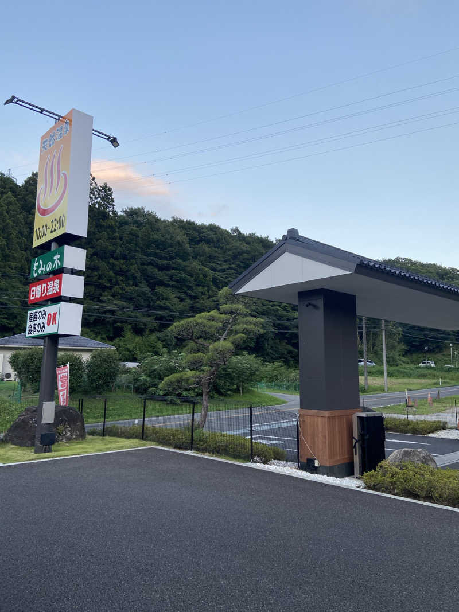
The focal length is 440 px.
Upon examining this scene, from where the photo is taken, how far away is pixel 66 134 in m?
13.4

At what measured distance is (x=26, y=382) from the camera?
90.7ft

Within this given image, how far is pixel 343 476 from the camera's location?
10.5m

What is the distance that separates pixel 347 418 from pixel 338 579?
21.3 feet

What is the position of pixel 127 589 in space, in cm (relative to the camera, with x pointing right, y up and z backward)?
(-103, -285, -438)

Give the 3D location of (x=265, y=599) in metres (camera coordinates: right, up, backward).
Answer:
(0.35, -2.83, -4.20)

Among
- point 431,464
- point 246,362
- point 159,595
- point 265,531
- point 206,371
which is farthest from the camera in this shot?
point 246,362

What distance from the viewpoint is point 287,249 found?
10.8 metres

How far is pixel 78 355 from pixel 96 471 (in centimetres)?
2065

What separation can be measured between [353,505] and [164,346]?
46.2 m

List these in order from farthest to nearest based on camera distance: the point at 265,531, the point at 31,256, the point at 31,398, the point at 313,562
the point at 31,256 > the point at 31,398 > the point at 265,531 > the point at 313,562

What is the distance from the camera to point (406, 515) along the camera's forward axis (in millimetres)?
6953

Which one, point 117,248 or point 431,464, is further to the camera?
point 117,248

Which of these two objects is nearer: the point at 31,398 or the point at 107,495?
the point at 107,495

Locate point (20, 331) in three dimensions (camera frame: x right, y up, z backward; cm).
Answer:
(-2242, -277, -4681)

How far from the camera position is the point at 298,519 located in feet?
21.8

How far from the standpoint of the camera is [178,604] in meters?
4.10

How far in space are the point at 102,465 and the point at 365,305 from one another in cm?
870

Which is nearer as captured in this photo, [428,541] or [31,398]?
[428,541]

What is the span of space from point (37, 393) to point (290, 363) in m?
46.4

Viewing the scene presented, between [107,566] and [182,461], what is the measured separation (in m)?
5.85

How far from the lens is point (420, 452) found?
375 inches

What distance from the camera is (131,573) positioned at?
4734 mm
